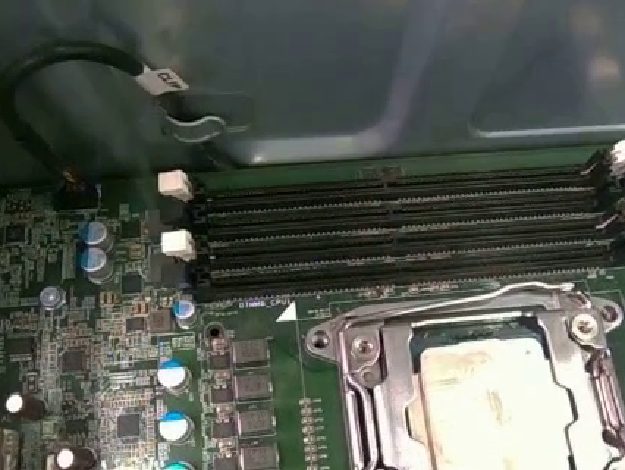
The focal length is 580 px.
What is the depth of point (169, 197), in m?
0.178
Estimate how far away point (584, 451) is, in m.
0.167
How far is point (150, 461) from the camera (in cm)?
16.8
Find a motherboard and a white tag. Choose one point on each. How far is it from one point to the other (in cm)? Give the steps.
Motherboard: pixel (94, 364), depth ≈ 17.6 cm
White tag: pixel (169, 81), depth ≈ 15.9 cm
Difference in the image plane ≈ 8.4 cm
Depth difference = 17.6 − 15.9 = 1.7 cm
Straight-line distance = √(difference in the image plane² + depth difference²) = √(8.4² + 1.7²) = 8.6 cm
